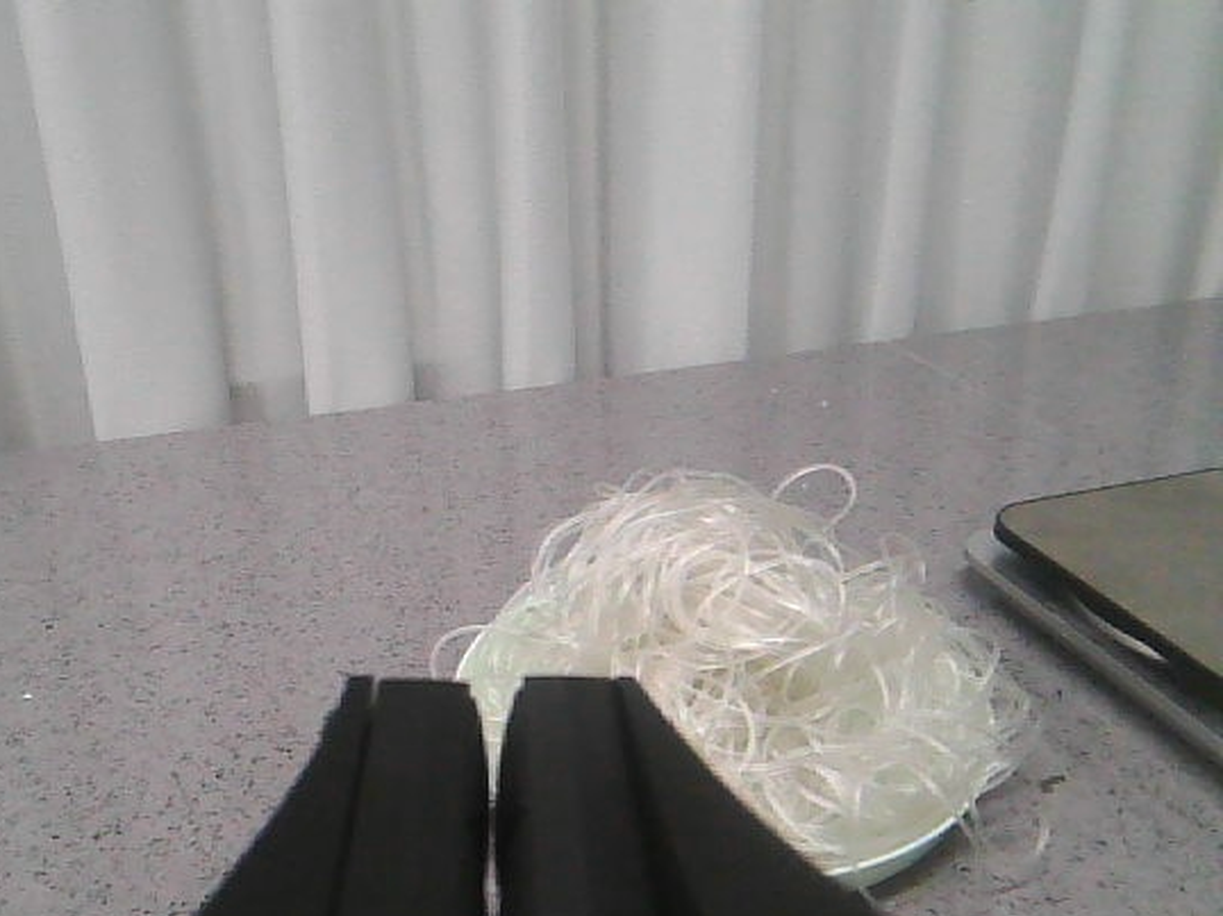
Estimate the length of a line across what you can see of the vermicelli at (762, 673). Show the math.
Physical size ≈ 19.4 cm
Endpoints: (504, 605), (1025, 743)
Size in pixels = sqrt((1025 - 504)^2 + (743 - 605)^2) = 539 px
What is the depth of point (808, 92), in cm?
73.0
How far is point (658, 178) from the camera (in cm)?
72.4
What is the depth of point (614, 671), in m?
0.357
